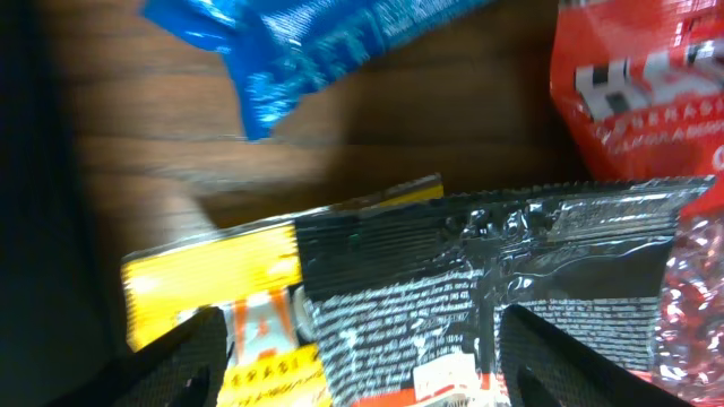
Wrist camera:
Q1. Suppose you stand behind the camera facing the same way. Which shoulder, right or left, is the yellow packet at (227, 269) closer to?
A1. left

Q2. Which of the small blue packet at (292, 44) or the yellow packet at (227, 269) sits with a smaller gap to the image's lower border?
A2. the yellow packet

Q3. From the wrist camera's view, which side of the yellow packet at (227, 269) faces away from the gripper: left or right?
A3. left

